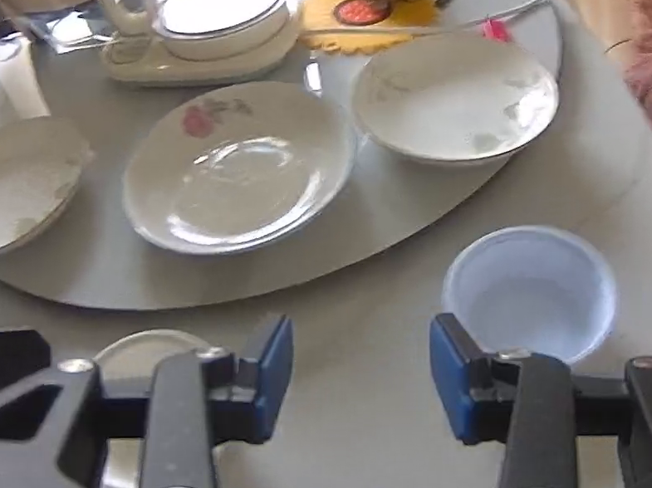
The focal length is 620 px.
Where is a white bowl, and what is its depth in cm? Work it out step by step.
Pixel: (448, 100)
Edge pixels: (352, 98), (557, 98)
Size in the image = 557 − 352 = 205 px
Real size ≈ 18.3 cm
Depth = focal length × real size / size in the image = 620 × 18.3 / 205 = 55.3 cm
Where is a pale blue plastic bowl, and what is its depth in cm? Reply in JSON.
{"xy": [526, 287], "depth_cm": 44.8}
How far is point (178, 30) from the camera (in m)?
0.612
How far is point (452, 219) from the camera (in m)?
0.501
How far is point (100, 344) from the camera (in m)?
0.450
